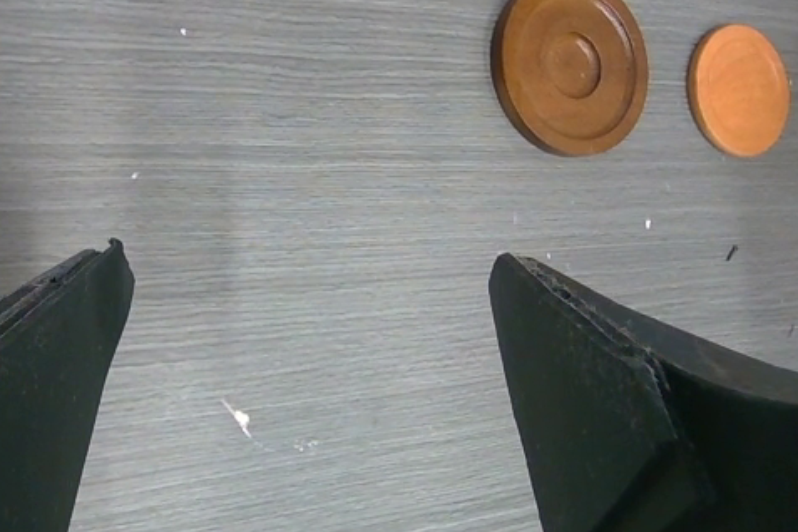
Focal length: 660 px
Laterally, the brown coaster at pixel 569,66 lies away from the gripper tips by 15.1 cm right.
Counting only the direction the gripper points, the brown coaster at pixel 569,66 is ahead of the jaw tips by 22.1 cm.
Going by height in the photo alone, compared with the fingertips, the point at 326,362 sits lower.
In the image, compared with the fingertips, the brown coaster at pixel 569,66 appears higher.
